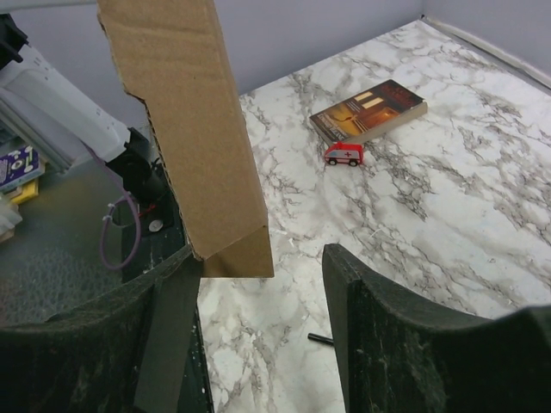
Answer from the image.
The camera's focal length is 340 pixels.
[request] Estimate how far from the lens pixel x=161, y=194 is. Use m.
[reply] 0.69 meters.
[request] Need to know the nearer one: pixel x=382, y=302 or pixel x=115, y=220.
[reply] Pixel x=382, y=302.
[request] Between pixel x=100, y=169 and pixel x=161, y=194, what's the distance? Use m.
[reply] 0.27 meters.
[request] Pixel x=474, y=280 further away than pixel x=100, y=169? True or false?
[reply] False.
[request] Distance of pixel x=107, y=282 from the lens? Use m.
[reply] 0.61 meters.
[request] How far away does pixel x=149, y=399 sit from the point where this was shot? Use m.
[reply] 0.08 meters.
